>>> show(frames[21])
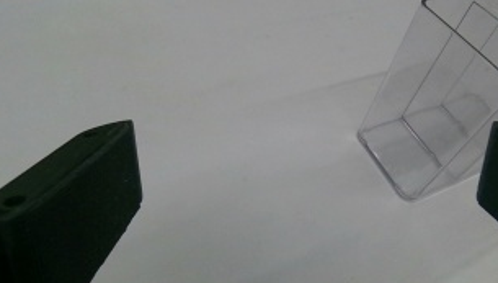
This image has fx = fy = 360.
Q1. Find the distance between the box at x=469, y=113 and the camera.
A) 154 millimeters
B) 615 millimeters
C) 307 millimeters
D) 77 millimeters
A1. A) 154 millimeters

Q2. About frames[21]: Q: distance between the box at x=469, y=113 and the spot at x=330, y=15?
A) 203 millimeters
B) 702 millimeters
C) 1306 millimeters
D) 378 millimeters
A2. A) 203 millimeters

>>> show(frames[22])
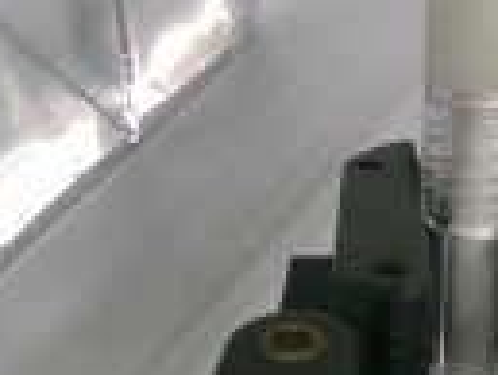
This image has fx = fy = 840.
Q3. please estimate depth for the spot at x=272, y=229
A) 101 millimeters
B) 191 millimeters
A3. B) 191 millimeters

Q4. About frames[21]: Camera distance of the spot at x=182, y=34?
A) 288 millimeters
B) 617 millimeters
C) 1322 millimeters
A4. A) 288 millimeters

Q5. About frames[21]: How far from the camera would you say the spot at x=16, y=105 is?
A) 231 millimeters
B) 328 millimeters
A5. A) 231 millimeters

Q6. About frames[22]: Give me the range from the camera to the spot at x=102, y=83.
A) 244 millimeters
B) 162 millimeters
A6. B) 162 millimeters

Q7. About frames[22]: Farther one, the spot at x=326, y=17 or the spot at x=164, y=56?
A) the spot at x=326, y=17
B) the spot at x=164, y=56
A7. A) the spot at x=326, y=17

